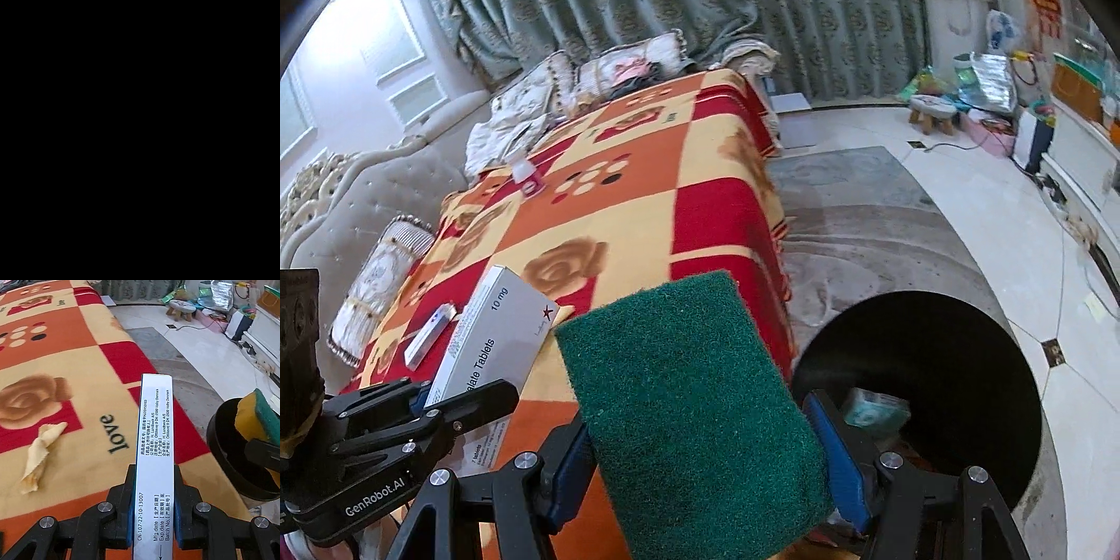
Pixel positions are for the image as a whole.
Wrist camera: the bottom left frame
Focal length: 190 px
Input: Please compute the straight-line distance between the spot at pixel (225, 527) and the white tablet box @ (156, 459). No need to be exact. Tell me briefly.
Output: Around 0.05 m, point to point.
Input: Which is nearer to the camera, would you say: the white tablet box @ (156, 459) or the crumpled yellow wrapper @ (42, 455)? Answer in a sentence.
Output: That would be the white tablet box.
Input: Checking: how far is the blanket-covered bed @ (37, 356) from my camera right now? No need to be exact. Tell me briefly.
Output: Approximately 0.31 m.
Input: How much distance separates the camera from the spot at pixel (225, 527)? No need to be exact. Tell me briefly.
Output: Approximately 0.06 m.
